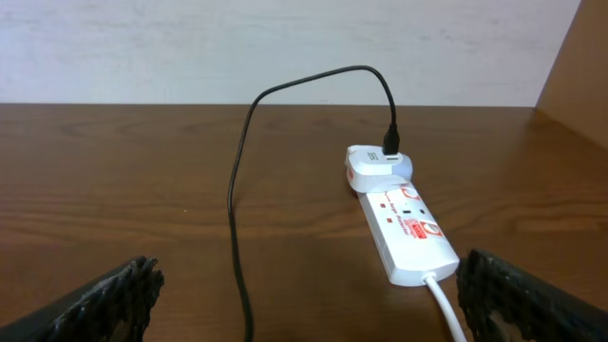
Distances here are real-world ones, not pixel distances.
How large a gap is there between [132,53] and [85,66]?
0.088m

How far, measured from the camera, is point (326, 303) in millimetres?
256

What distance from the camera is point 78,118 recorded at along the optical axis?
525 mm

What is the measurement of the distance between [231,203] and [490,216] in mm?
301

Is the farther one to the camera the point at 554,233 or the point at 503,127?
the point at 503,127

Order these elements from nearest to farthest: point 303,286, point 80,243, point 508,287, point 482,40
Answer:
point 508,287, point 303,286, point 80,243, point 482,40

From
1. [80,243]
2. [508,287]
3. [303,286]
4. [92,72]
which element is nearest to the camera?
[508,287]

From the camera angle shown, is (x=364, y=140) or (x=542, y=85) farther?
(x=542, y=85)

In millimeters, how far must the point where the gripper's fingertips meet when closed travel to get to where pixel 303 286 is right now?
186

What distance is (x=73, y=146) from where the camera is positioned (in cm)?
44.8

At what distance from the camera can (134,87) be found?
0.564 metres

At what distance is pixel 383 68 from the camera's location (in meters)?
0.593

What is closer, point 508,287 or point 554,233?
point 508,287

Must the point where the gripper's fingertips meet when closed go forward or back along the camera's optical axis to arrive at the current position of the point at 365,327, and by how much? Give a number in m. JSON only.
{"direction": "forward", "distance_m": 0.146}

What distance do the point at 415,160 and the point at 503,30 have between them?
35.4 centimetres

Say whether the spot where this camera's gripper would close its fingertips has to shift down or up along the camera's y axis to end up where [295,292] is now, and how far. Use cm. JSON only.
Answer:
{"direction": "down", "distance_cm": 7.0}

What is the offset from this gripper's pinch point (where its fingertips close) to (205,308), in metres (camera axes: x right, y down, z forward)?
(-0.077, 0.078, 0.154)

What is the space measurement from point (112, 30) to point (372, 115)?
1.553 ft

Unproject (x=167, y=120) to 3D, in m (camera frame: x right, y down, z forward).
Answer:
(-0.230, -0.085, 0.530)

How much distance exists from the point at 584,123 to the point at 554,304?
0.690 meters

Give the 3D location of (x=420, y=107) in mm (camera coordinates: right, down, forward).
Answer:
(241, -124, 621)

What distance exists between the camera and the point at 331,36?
54.9cm

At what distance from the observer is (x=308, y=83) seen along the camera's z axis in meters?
0.598

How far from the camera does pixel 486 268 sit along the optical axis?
81 millimetres

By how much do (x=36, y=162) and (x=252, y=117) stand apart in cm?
31.6

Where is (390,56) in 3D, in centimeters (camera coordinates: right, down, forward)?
(17.0, -21.4, 58.2)

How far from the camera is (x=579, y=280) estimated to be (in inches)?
11.23
